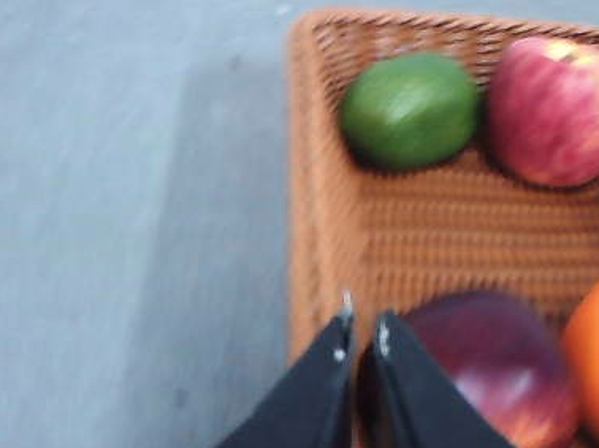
Say whether pixel 175,51 is located less than 0.96 metres from the camera that shot this.
Answer:
Yes.
Quick sanity check: pixel 425,387 more than 0.16 metres out from the camera?
Answer:
No.
what is distance of pixel 330,216 to the camera
(in m)
Answer:
0.278 metres.
Is pixel 517,121 set back farther from the camera than pixel 473,383?
Answer:
Yes.
Identify the one closer to the camera: pixel 308,418 or pixel 480,7.
Answer:
Pixel 308,418.
